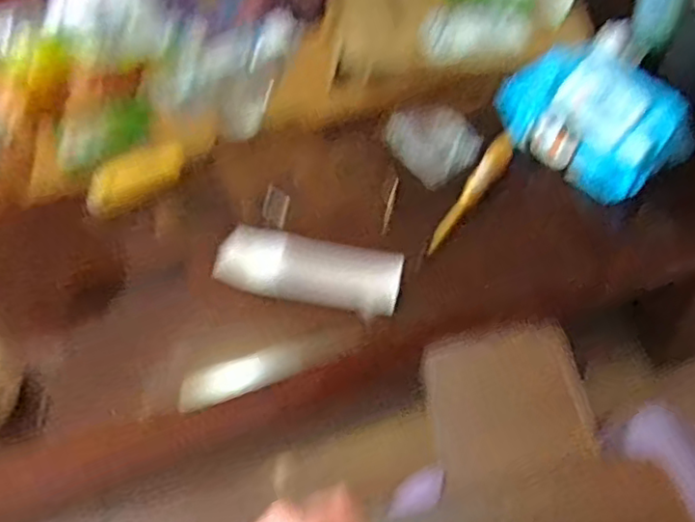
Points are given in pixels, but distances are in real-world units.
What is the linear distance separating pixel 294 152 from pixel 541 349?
549 millimetres

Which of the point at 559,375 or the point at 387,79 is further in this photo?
the point at 387,79

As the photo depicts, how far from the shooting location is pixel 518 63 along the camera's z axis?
0.872 meters

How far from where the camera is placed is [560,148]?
2.453 ft

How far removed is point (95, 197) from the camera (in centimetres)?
80.4

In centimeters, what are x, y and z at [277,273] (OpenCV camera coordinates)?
(-6.7, 1.5, 70.3)

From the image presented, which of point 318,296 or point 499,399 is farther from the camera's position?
point 318,296

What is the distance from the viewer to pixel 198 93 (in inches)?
34.37

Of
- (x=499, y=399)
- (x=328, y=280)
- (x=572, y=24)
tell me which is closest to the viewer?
(x=499, y=399)

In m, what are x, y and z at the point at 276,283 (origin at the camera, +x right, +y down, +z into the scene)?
(-0.068, 0.025, 0.704)

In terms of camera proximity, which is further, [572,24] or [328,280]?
[572,24]

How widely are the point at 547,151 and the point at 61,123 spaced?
0.591 metres

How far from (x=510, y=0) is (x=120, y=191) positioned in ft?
1.810

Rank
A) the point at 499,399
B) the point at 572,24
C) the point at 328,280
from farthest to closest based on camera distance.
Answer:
the point at 572,24 → the point at 328,280 → the point at 499,399

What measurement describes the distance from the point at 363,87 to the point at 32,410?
54.6 cm

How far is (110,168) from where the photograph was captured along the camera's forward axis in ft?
2.666

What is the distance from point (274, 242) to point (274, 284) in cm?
4.5

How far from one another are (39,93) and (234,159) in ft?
0.904

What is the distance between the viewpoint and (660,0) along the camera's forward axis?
0.771m

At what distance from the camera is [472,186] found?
2.442ft

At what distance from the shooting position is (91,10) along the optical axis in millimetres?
965

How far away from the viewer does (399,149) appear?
0.815 meters

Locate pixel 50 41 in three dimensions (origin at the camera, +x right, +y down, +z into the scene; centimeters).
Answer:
(-36.2, -27.2, 92.4)
